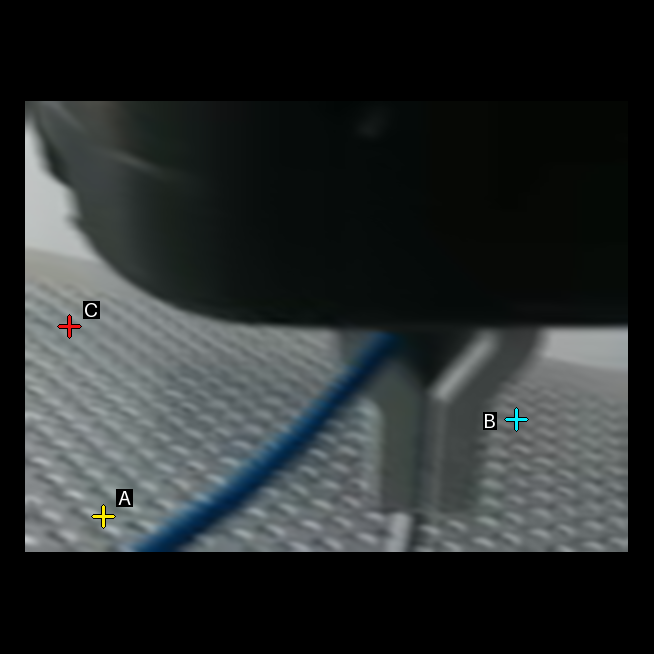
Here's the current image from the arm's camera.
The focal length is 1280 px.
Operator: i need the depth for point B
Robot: about 23.4 inches
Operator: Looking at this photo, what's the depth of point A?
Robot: about 16.6 inches
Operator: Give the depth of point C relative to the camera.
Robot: about 24.2 inches
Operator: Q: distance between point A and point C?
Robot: about 8.3 inches
